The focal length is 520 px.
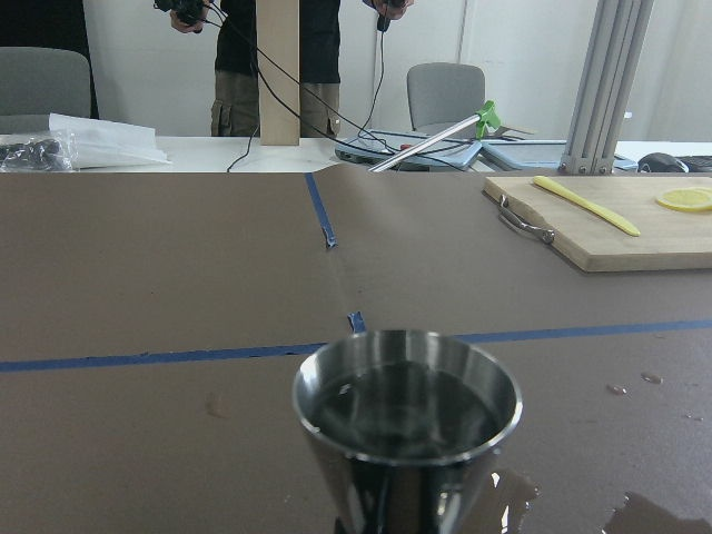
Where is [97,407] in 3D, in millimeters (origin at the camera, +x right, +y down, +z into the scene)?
(-138, 73, 275)

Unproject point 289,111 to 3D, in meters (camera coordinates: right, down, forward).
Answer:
(-0.158, -0.374, 1.223)

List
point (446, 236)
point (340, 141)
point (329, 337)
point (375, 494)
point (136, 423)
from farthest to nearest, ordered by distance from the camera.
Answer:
point (340, 141) → point (446, 236) → point (329, 337) → point (136, 423) → point (375, 494)

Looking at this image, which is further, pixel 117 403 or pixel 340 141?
pixel 340 141

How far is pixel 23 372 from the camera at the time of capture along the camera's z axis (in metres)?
0.298

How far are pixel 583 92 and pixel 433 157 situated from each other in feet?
1.410

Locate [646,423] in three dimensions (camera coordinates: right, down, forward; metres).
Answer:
(0.159, 0.084, 0.283)

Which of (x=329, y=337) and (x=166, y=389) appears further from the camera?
(x=329, y=337)

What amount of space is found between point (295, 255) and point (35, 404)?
0.232m

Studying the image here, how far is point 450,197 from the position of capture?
0.621 meters

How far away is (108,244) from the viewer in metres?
0.460

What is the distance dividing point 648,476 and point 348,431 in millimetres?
158

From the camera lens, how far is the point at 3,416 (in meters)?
0.266

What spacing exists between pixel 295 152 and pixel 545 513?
42.09 inches

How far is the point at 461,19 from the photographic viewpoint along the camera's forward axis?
2.407 meters

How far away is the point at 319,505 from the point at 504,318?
8.05 inches

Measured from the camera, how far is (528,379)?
312 millimetres

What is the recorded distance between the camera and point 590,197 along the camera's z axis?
0.592 metres

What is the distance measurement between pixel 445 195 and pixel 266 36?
2.423 feet

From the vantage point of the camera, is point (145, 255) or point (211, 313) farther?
point (145, 255)

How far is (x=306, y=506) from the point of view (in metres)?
0.226

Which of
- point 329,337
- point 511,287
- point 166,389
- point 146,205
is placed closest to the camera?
point 166,389

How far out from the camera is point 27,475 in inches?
9.19
